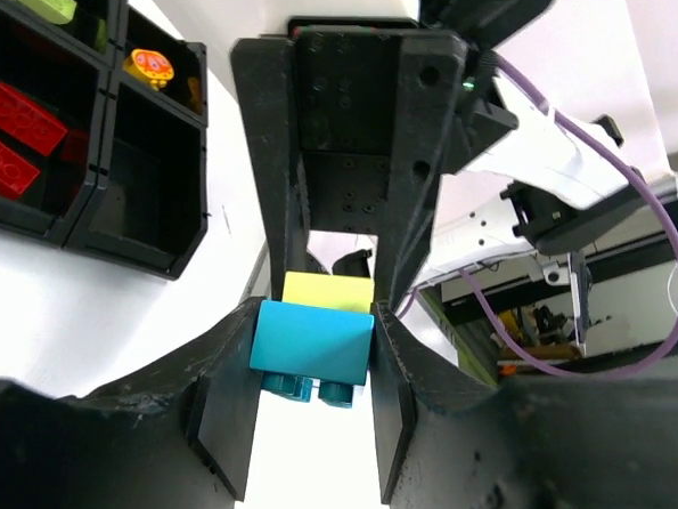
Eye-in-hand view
Guess how far the spot at column 120, row 11 is from the lens.
=> That's 48.0 cm.
How far does the spot at column 532, row 13 lie from the point of view of this shot?
=> 23.2 cm.
Not the pixel distance, the real one: how far is the spot at column 247, row 164 from the spot at column 250, row 147?
=> About 56.1 cm.
The spot at column 250, row 147: less than 30 cm from camera? (Y/N)
=> Y
